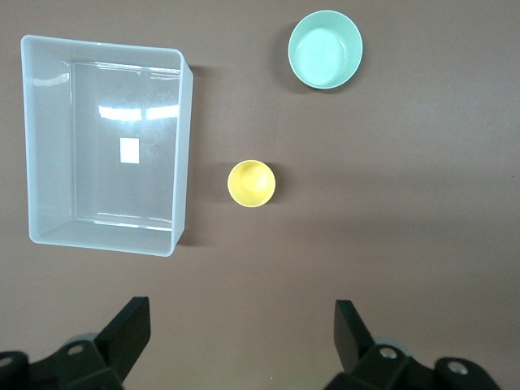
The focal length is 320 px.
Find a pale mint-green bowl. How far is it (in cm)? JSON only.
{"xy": [326, 42], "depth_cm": 54.5}
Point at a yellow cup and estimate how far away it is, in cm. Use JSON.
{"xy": [252, 183], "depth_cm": 58.2}
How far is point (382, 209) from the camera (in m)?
0.594
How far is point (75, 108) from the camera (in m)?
0.572
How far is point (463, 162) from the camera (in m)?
0.576
